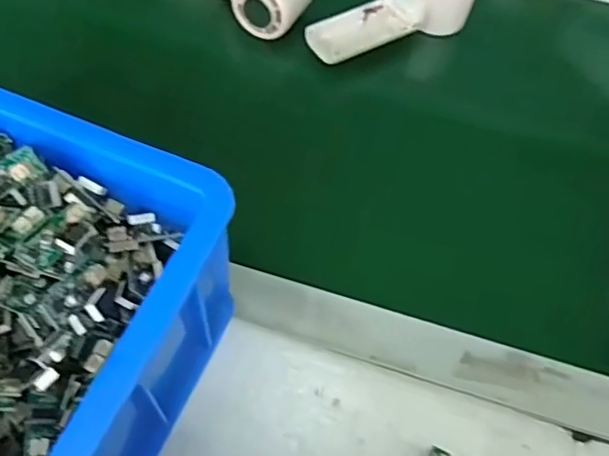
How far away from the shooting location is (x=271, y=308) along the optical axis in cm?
38.5

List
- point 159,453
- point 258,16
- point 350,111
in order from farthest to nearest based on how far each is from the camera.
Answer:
point 350,111, point 258,16, point 159,453

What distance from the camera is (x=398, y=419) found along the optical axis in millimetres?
344

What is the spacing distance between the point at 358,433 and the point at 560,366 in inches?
5.70

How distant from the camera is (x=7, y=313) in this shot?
230 mm

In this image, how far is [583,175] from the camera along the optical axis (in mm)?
801

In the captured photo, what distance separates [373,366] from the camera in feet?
1.20

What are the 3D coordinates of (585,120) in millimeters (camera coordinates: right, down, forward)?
(376, -145, 795)

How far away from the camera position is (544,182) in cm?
82.5

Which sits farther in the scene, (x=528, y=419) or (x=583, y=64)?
(x=583, y=64)

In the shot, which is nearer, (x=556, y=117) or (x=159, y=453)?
(x=159, y=453)

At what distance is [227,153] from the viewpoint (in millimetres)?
617

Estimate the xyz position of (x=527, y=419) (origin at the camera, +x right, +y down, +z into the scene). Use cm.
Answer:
(13.6, 11.7, 35.7)

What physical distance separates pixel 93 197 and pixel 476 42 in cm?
67.3

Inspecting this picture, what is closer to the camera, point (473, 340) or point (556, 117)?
point (473, 340)

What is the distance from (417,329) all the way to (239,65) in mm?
323

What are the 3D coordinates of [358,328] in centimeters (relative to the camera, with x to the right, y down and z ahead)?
(3.6, 6.8, 38.7)

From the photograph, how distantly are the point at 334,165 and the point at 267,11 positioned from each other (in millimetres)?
189

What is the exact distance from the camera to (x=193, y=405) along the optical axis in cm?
33.6

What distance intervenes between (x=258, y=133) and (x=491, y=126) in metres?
0.39

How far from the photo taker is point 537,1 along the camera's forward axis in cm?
78.2

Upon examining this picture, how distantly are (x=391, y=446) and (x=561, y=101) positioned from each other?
2.075 feet

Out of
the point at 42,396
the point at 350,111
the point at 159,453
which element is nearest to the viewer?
the point at 42,396
